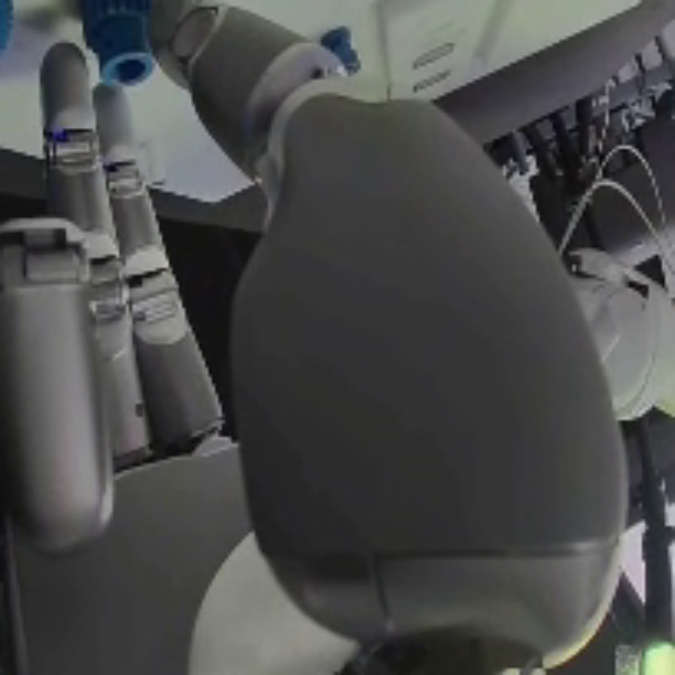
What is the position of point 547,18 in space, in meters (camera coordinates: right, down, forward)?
(0.135, -0.142, 0.228)

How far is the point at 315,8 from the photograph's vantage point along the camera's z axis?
14.8cm

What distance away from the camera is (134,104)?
0.528 ft

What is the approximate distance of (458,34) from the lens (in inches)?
7.97

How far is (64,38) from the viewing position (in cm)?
10.4

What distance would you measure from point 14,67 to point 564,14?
0.296 meters

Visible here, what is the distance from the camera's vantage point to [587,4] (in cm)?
22.9

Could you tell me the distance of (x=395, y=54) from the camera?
0.197 meters

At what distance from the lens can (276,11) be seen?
13.7cm

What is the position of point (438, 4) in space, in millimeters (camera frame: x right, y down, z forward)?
(48, -108, 165)

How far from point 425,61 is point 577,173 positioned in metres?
0.709

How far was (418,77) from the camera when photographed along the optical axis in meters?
0.240
